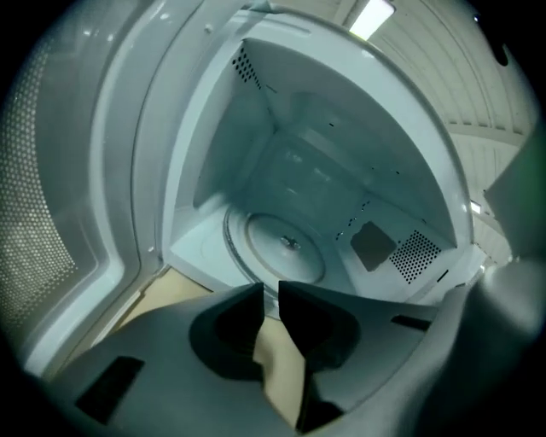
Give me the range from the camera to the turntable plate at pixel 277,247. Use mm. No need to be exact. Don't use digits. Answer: Two hundred eighteen millimetres.
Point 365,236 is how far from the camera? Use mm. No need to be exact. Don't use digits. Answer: Two hundred thirty-seven millimetres.
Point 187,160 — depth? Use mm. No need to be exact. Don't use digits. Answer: Eighty-two millimetres.
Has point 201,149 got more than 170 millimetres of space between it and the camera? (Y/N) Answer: N.
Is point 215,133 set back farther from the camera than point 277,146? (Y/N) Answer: N.
